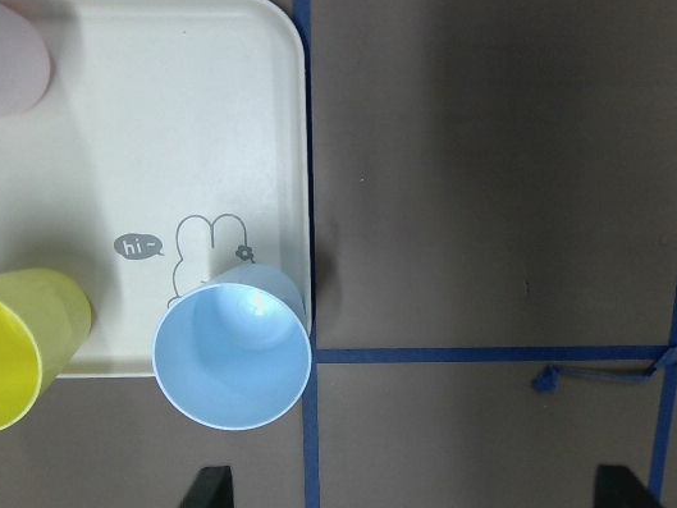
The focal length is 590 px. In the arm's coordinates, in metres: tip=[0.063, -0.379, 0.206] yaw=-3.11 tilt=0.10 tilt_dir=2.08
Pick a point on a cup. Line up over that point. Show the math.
Cup: pixel (24, 319)
Spot straight below the gripper: (379, 288)
Error right in the picture ≈ -0.173 m
Error up in the picture ≈ 0.011 m (measured parallel to the ground, though from here the point appears below the landing spot)
Picture right, in the arm's axes = (cos(yaw), sin(yaw)) = (cos(-3.11), sin(-3.11)) = (-1.000, -0.032)
Picture up, in the arm's axes = (-sin(yaw), cos(yaw)) = (0.032, -1.000)
Move = error right × picture right + error up × picture up = -0.173 × (-1.000, -0.032) + 0.011 × (0.032, -1.000) = (0.173, -0.005) m
Goal = tip + move = (0.063, -0.379) + (0.173, -0.005) = (0.236, -0.384) m
Distance to move = √(0.173² + (-0.005)²) = 0.173 m
Lined up already (within 0.02 m)? 0.173 ≥ 0.02, so no
